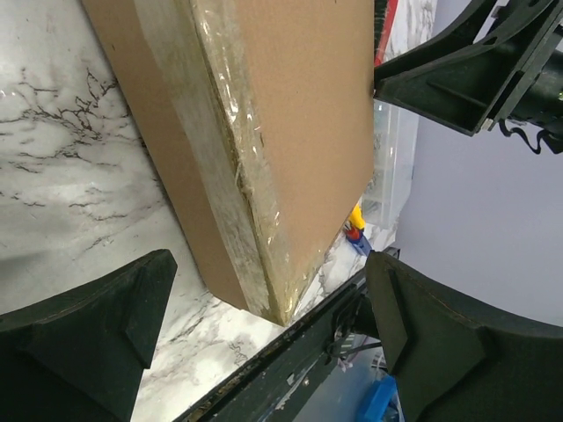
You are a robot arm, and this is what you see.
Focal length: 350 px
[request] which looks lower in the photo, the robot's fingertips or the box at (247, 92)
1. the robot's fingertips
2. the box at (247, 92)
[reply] 1. the robot's fingertips
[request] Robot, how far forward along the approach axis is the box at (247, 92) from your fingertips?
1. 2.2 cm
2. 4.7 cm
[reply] 2. 4.7 cm
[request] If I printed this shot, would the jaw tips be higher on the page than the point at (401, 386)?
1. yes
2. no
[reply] 1. yes
